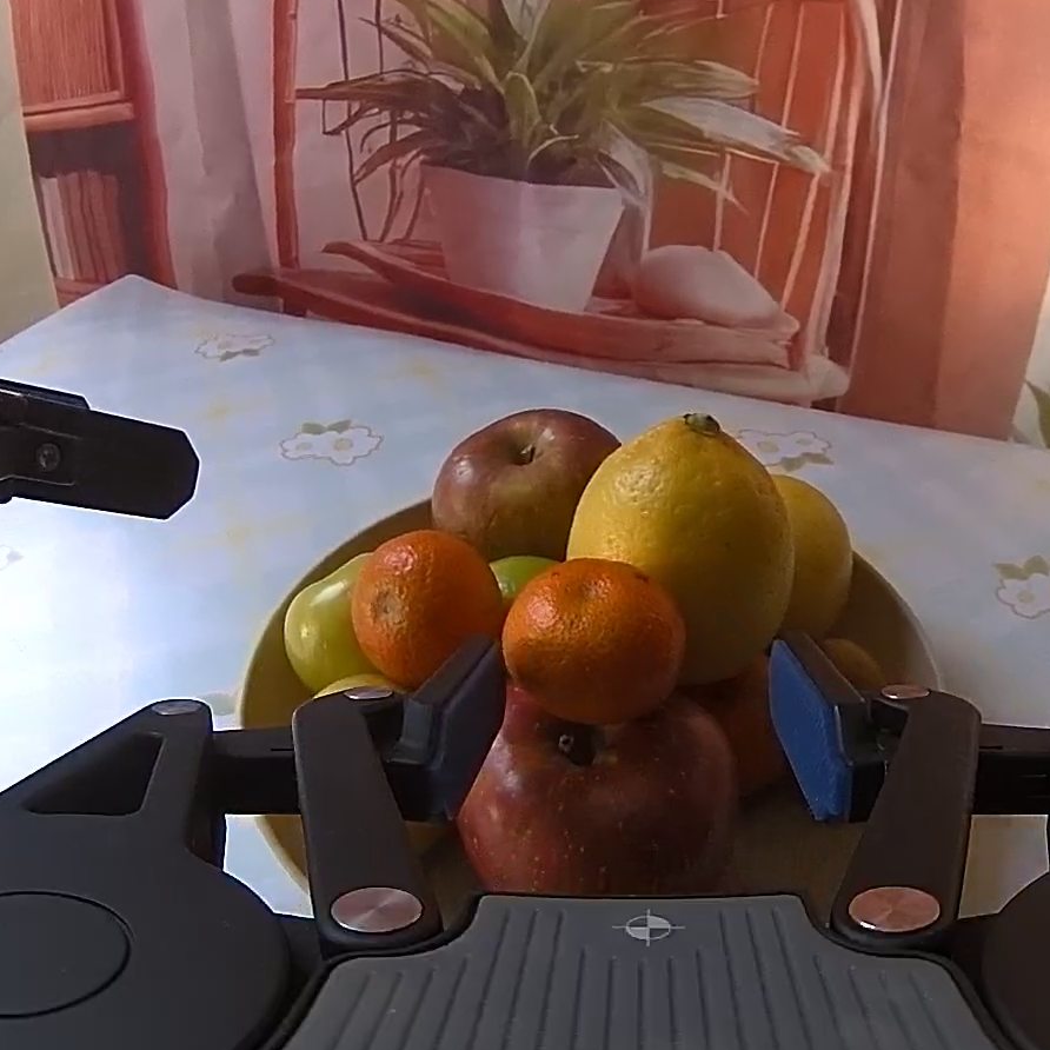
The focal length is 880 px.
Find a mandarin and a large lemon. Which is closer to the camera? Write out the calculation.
Mandarin: pixel (593, 639), depth ≈ 16.3 cm
Large lemon: pixel (685, 543), depth ≈ 18.5 cm
Compare the depths: 16.3 < 18.5
Answer: mandarin
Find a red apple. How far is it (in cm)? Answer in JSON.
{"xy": [603, 796], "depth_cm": 16.0}
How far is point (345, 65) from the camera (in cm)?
51.7
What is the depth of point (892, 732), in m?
0.09
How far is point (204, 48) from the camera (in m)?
0.54
